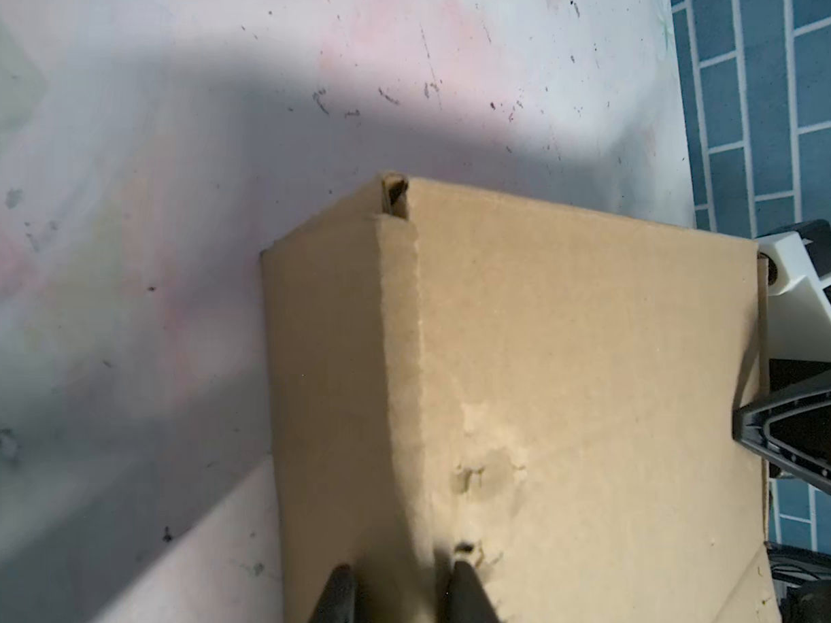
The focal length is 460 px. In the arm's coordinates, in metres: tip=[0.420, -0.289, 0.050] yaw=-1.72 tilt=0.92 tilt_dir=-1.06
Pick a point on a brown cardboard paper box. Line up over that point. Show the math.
Brown cardboard paper box: pixel (517, 351)
Spot straight below the gripper: (309, 543)
Offset right in the image ≈ 0.034 m
Offset up in the image ≈ 0.044 m
Image right, in the arm's axes = (cos(yaw), sin(yaw)) = (cos(-1.72), sin(-1.72)) = (-0.149, -0.989)
Image up, in the arm's axes = (-sin(yaw), cos(yaw)) = (0.989, -0.149)
Move = offset right × image right + offset up × image up = 0.034 × (-0.149, -0.989) + 0.044 × (0.989, -0.149) = (0.038, -0.040) m
Goal = tip + move = (0.420, -0.289) + (0.038, -0.040) = (0.458, -0.329) m
Distance to move = √(0.038² + (-0.040)²) = 0.055 m
Lined up already (within 0.02 m)? 0.055 ≥ 0.02, so no
